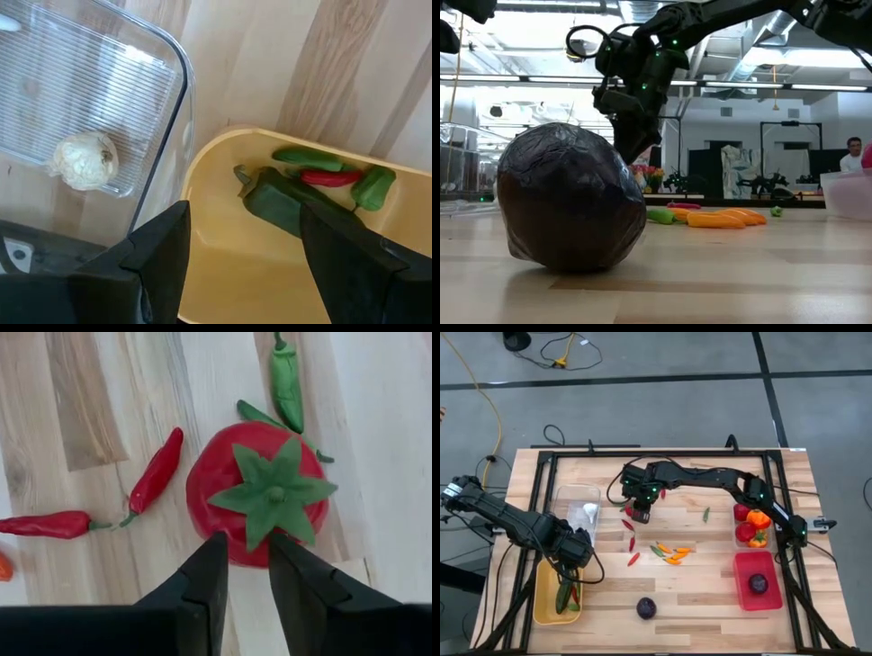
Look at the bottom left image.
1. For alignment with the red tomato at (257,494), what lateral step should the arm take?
Right 0.4 centimetres
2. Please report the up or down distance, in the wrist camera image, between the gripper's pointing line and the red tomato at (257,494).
Up 1.6 centimetres
